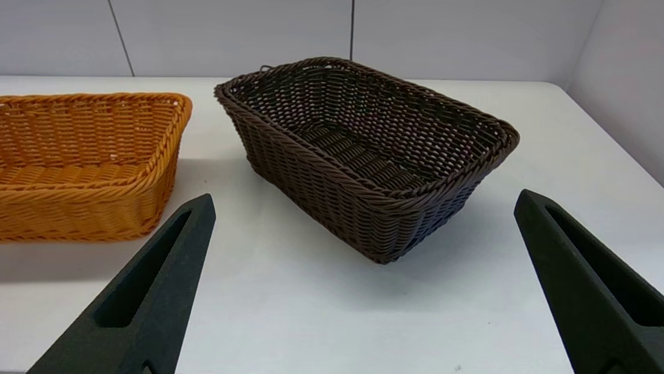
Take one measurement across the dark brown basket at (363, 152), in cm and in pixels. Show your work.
Physical span ≈ 18.1 cm
Opposite edges: (296, 205), (397, 77)
Apparent span = √((397 − 296)² + (205 − 77)²) = 163 px
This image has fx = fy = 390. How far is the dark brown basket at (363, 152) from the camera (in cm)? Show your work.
Distance = focal length × physical span / apparent span = 390 × 18.1 / 163 = 43.3 cm
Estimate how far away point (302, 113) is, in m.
0.497
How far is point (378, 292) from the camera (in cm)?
31.8
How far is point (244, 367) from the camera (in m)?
0.265
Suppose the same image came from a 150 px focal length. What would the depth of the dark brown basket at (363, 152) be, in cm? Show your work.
Distance = focal length × physical span / apparent span = 150 × 18.1 / 163 = 16.7 cm
